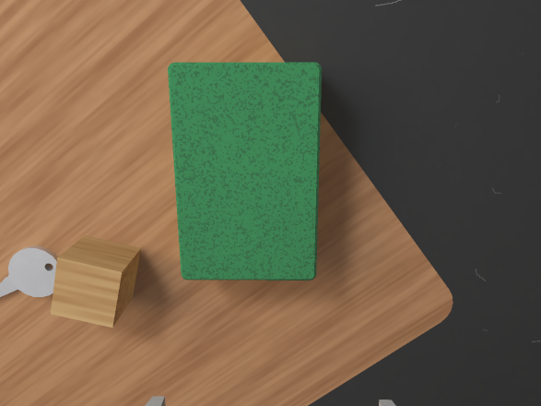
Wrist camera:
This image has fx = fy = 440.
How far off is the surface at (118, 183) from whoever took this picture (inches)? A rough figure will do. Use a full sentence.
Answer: Relative to the camera, the surface at (118, 183) sits at a depth of 8 inches.
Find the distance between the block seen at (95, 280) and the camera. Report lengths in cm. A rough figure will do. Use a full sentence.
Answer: The camera is separated from the block seen at (95, 280) by 19 centimetres.
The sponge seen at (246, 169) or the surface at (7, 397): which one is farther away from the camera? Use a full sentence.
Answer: Of the sponge seen at (246, 169) and the surface at (7, 397), the one sitting further away is the surface at (7, 397).
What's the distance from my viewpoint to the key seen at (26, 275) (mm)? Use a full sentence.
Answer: The depth of the key seen at (26, 275) is 213 millimetres.
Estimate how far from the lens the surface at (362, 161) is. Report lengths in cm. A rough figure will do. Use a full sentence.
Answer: The range from the camera to the surface at (362, 161) is 20 centimetres.
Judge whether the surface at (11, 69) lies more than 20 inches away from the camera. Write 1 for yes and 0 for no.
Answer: 0
